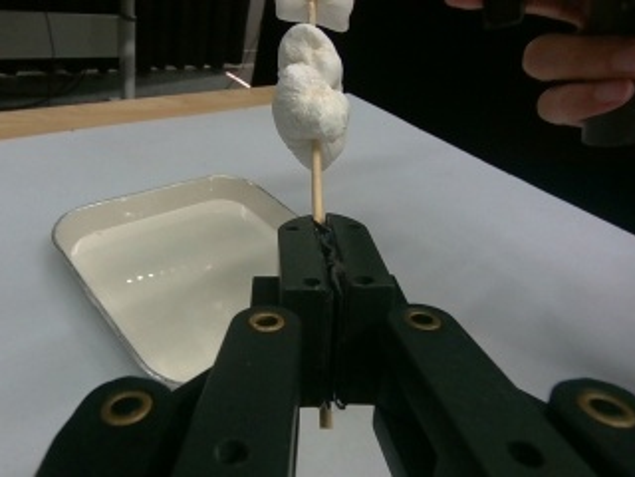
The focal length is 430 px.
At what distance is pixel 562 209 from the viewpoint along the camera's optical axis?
0.494 m

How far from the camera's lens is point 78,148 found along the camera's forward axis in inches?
13.25

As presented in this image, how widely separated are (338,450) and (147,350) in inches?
4.04

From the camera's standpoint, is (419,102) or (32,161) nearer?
(32,161)

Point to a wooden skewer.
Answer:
[316, 187]

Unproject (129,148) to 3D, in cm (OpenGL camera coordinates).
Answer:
(-16.3, 7.8, -35.8)

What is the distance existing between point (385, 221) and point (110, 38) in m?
1.619

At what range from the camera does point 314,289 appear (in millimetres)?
79

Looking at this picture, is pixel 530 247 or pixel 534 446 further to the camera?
pixel 530 247

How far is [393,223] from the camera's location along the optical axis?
0.373 meters

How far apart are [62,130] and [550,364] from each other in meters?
0.447

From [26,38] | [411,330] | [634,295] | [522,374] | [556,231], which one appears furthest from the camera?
[26,38]

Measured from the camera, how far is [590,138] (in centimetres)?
21.7

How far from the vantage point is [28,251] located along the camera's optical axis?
237 mm

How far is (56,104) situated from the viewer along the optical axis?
1659 millimetres

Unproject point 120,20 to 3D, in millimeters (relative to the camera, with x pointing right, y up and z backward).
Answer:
(-720, 795, -1496)

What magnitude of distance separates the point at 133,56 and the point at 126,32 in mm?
91

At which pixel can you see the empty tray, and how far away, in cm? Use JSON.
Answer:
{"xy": [72, 231], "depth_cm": 24.5}

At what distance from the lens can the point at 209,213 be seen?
12.25 inches
